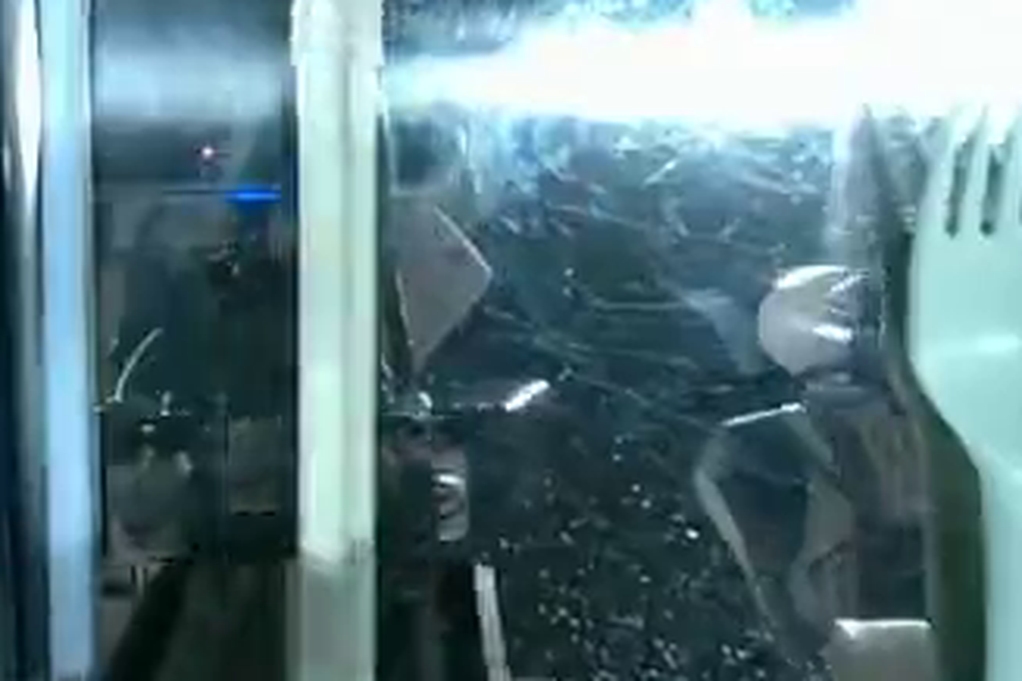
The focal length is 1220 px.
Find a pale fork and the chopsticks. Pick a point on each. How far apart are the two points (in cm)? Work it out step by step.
Pale fork: pixel (992, 404), depth ≈ 17.7 cm
Chopsticks: pixel (326, 245), depth ≈ 16.8 cm
Difference in the image plane ≈ 10.0 cm
Depth difference = 17.7 - 16.8 = 0.9 cm
Total distance = √(difference in the image plane² + depth difference²) = √(10.0² + 0.9²) = 10.0 cm
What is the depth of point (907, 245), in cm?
18.1
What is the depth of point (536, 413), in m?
0.182
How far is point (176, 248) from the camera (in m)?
0.175
